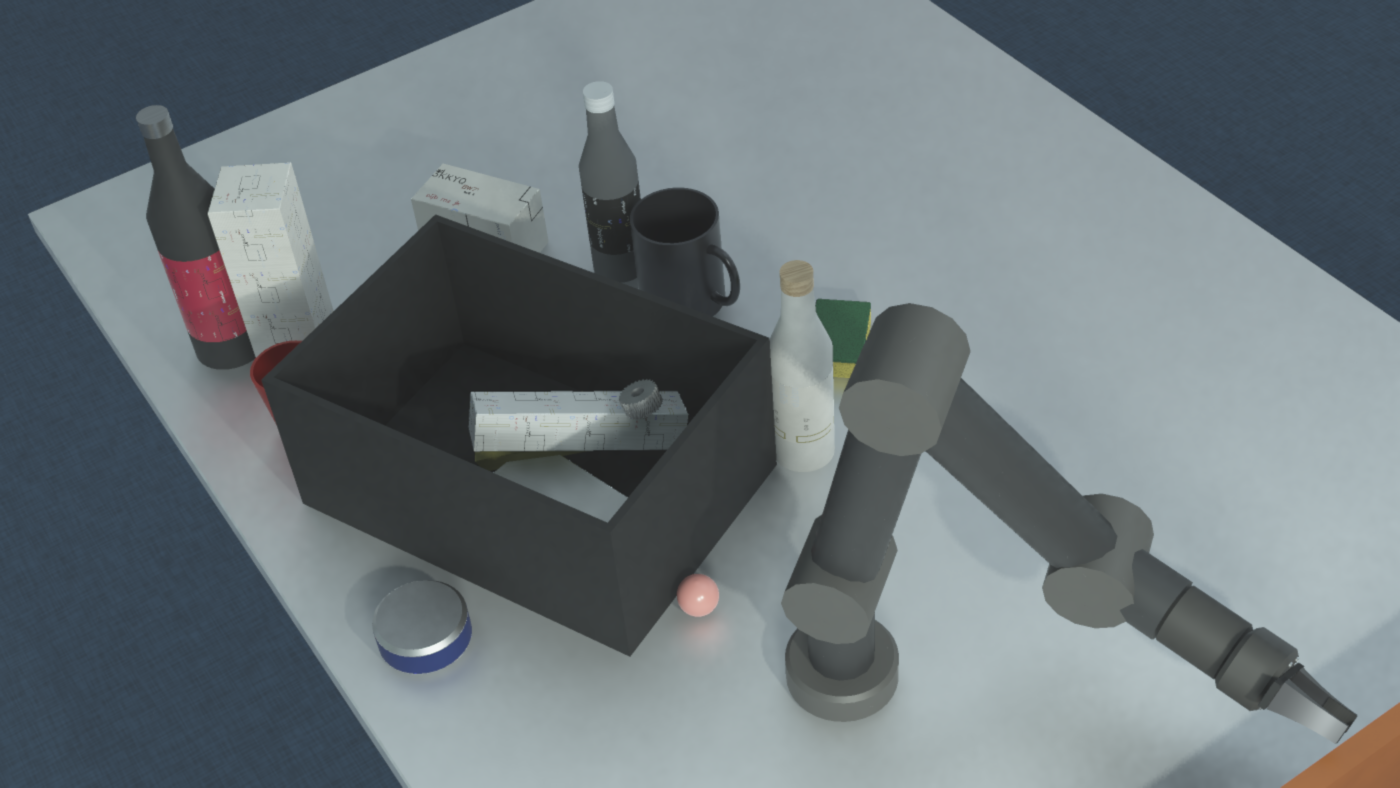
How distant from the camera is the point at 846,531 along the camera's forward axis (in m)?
1.411

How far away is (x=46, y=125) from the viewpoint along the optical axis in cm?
357.9

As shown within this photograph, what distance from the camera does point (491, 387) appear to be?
1.875 m

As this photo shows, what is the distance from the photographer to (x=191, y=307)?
1865 millimetres

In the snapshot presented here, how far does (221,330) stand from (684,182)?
54.4 cm

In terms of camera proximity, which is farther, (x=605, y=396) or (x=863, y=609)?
(x=605, y=396)

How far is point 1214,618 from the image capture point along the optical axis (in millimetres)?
1435

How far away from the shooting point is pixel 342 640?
1.664 meters

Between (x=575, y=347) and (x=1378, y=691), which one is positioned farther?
(x=575, y=347)

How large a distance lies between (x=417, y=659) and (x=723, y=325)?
1.322 ft

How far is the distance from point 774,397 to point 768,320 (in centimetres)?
22.0

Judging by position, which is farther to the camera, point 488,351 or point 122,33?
point 122,33

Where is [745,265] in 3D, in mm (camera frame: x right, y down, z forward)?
(49, -138, 1984)

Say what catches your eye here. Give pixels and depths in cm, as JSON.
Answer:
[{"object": "mug", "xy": [683, 262], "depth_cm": 186.1}, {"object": "bottle", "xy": [608, 186], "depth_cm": 188.4}]

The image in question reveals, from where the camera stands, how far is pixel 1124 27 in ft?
11.687

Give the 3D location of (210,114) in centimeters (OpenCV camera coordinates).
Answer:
(-94.8, -54.1, 356.7)

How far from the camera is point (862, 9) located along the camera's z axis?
7.572 ft

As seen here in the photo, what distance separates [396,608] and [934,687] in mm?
479
